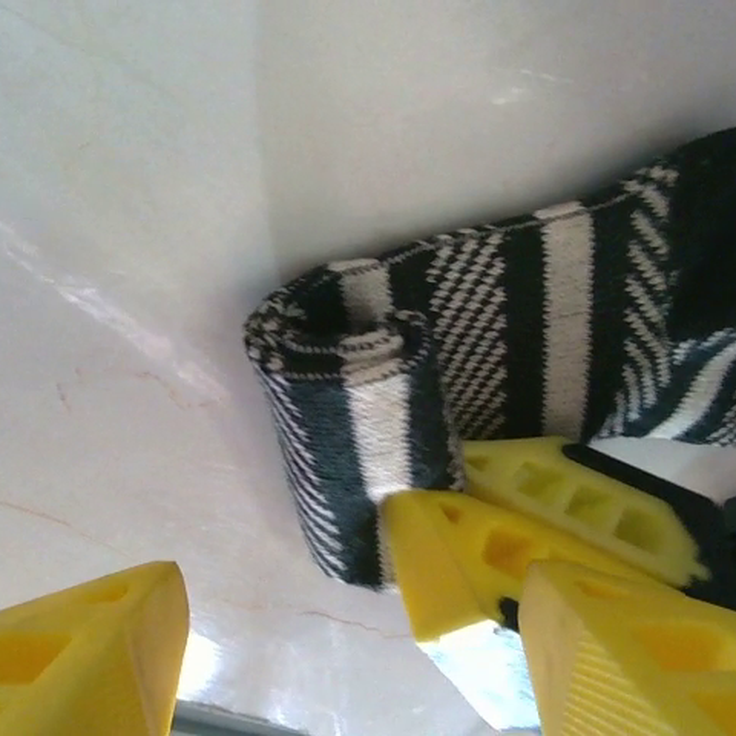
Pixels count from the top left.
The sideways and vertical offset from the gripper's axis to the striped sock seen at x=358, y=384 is 0.1cm to the right and 2.4cm up.
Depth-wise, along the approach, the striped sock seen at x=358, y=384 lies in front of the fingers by 2.4cm.
